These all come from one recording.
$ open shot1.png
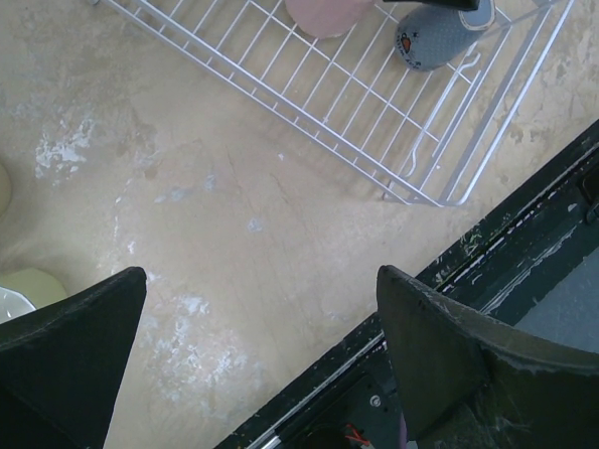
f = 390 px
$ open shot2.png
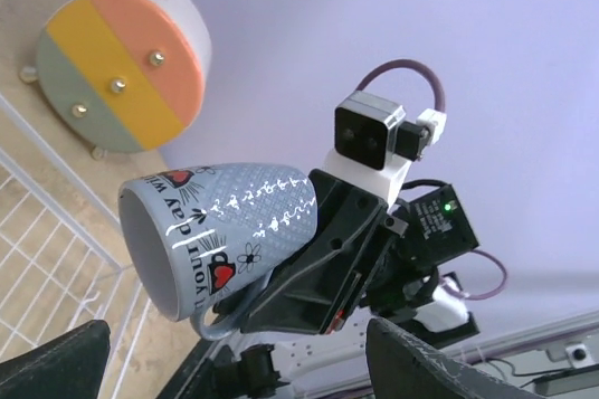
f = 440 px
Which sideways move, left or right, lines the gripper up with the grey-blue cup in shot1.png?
right
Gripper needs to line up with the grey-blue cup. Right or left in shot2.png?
left
